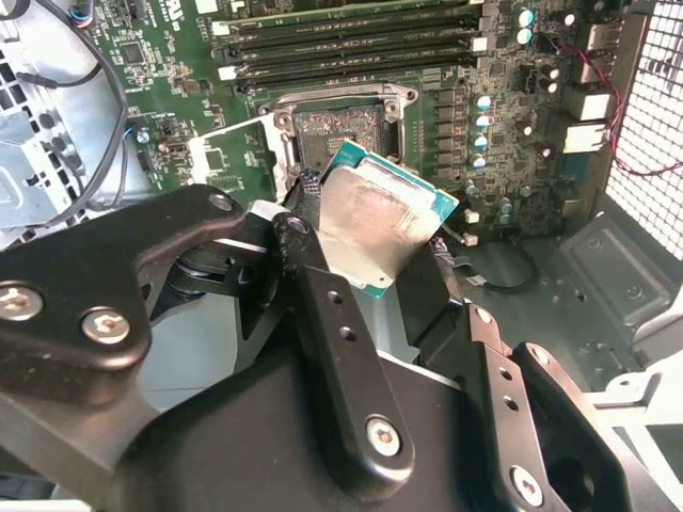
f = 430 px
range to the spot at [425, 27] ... 24.4 cm
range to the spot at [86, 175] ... 31.9 cm
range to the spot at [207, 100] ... 27.3 cm
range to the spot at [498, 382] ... 8.6 cm
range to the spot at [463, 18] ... 23.9 cm
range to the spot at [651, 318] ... 20.1 cm
